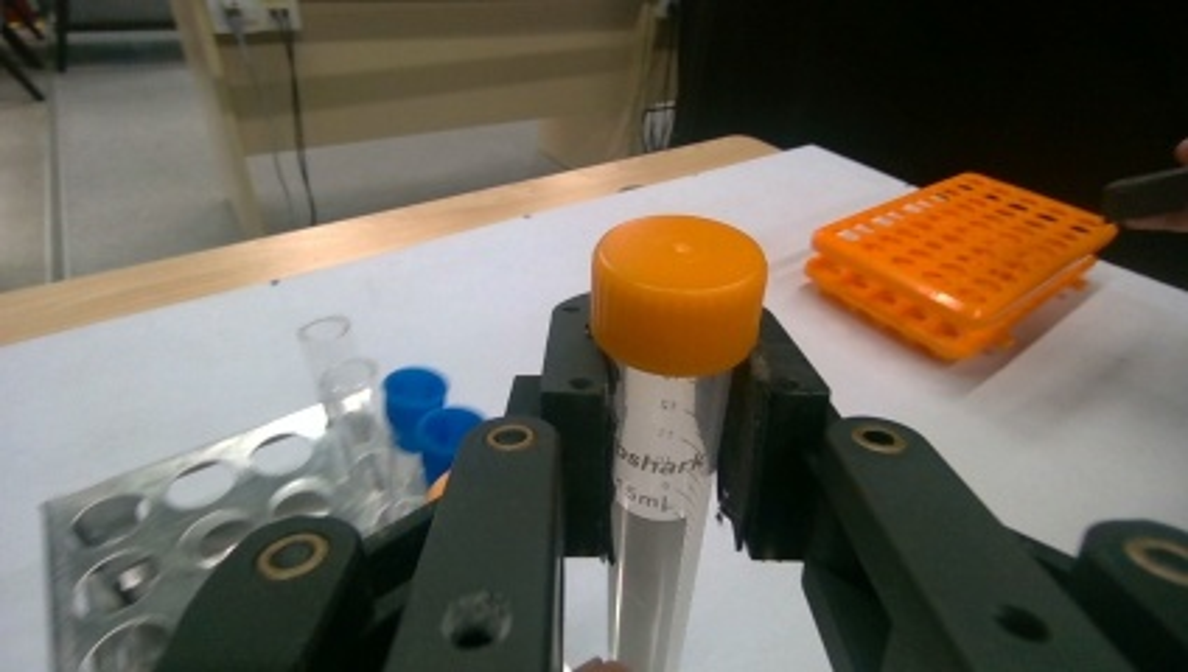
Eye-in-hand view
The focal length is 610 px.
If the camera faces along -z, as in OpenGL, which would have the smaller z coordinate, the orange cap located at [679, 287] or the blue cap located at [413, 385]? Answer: the blue cap
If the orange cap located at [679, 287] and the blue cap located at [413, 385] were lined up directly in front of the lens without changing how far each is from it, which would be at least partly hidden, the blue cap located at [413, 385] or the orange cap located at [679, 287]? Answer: the blue cap
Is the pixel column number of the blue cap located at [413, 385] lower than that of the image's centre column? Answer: yes
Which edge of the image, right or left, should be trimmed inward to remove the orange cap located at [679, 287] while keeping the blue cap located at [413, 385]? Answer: right
